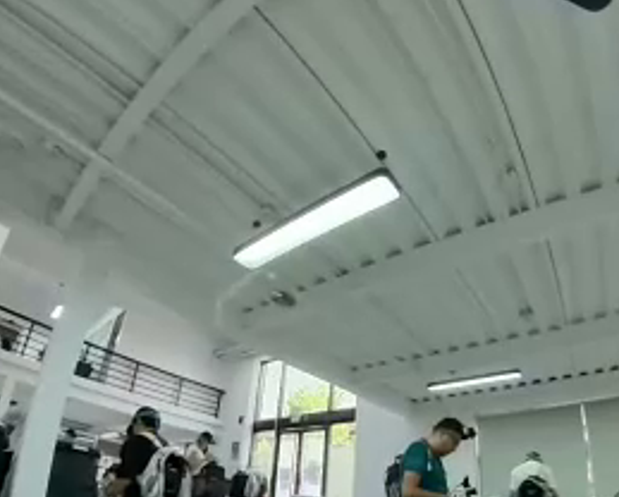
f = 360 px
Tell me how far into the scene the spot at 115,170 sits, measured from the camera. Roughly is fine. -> ~208 centimeters.
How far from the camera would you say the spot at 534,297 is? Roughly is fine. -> ~293 centimeters.
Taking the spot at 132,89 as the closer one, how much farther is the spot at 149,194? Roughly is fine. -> ~32 centimeters.
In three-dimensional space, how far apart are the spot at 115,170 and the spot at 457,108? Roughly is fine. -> ~187 centimeters.
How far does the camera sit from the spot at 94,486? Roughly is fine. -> ~220 centimeters.
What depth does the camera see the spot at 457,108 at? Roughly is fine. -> ~179 centimeters.
